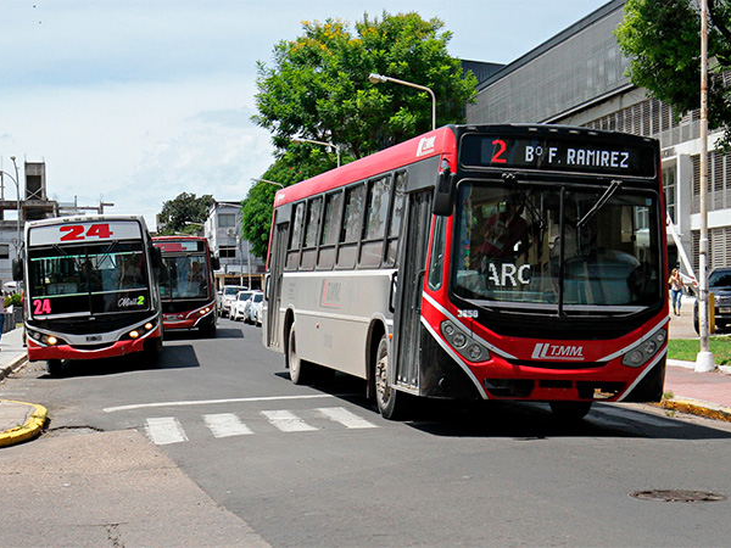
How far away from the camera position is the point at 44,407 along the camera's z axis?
47.9ft

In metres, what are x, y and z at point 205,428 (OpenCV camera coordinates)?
(-1.89, 1.82, 12.03)

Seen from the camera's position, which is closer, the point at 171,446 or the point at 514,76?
the point at 171,446

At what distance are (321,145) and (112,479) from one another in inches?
1595

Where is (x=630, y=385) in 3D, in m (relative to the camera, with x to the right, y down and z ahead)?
(2.81, 1.18, 10.90)

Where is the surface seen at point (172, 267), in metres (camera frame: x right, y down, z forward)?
(-6.47, -0.23, 34.12)

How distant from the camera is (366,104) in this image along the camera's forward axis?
4535 centimetres

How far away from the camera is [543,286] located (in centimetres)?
1058

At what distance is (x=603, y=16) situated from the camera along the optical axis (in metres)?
49.5

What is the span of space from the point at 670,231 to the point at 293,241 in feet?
101

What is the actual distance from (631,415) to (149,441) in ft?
20.3

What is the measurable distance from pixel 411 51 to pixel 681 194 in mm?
13925

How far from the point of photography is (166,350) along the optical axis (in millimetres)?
27531

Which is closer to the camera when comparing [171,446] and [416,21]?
[171,446]

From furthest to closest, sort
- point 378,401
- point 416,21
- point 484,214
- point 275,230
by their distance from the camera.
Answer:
point 416,21
point 275,230
point 378,401
point 484,214

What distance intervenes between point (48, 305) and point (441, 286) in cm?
1240

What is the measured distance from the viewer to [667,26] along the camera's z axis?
28121 millimetres

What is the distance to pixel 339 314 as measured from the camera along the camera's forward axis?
14120mm

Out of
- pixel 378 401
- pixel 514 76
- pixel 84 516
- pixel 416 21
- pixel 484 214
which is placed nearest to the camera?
pixel 84 516

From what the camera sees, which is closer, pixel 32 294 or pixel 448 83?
pixel 32 294

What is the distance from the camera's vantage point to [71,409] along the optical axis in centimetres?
1467

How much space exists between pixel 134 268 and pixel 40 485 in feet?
42.4

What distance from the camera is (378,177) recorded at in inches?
516
